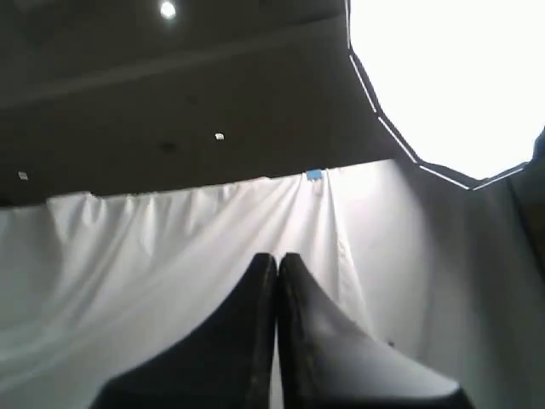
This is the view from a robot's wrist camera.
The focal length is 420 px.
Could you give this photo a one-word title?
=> Backdrop
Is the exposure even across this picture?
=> No, the upper right is blown out to pure white while much of the rest is dim.
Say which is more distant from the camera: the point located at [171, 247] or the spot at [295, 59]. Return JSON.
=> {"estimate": "spot at [295, 59]"}
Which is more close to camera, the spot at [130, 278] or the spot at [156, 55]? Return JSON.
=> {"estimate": "spot at [130, 278]"}
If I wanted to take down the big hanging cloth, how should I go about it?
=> Unfasten the top edge gently
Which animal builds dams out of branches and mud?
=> The beaver
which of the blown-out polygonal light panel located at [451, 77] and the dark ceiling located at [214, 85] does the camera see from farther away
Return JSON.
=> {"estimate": "dark ceiling"}
